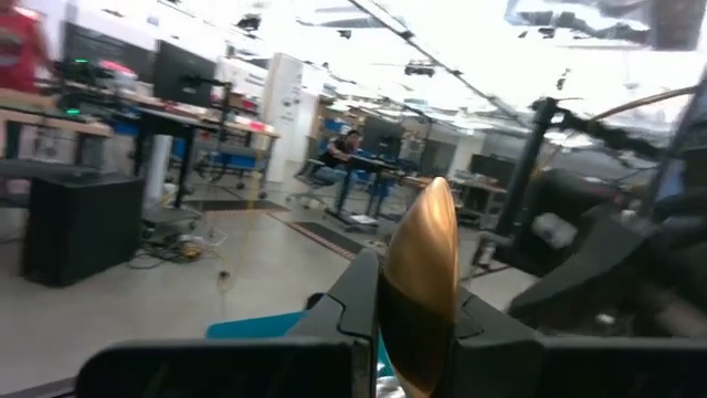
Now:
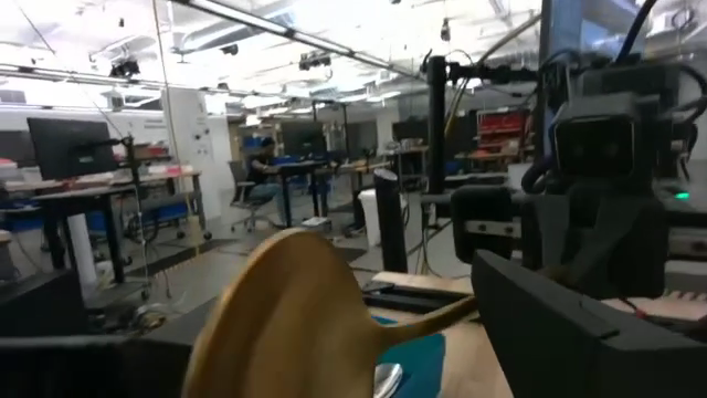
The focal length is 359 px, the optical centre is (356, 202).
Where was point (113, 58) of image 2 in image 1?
[244, 11]
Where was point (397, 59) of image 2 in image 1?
[499, 94]
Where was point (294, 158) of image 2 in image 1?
[366, 154]
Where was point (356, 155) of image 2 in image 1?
[425, 172]
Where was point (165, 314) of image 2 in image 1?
[202, 250]
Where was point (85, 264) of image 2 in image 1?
[155, 180]
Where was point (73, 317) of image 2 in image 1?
[130, 221]
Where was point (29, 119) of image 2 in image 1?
[160, 41]
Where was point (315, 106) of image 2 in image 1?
[403, 112]
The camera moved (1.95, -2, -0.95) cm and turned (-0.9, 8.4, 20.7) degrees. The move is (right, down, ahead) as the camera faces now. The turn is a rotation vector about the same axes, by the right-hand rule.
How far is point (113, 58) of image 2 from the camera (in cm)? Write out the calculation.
Same point in image 1: (244, 11)
Lens distortion: small
With the camera's turn undone = (244, 11) rotated by (0.9, -8.4, -20.7) degrees = (115, 56)
Shift in x = 115 - 113 = 2 px, too small to triangulate
Depth by eye ≈ 521.8 cm
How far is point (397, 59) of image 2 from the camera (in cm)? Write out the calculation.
Same point in image 1: (499, 94)
Lens distortion: small
With the camera's turn undone = (499, 94) rotated by (0.9, -8.4, -20.7) degrees = (397, 59)
Shift in x = 397 - 397 = 0 px, too small to triangulate
Depth by eye ≈ 554.6 cm
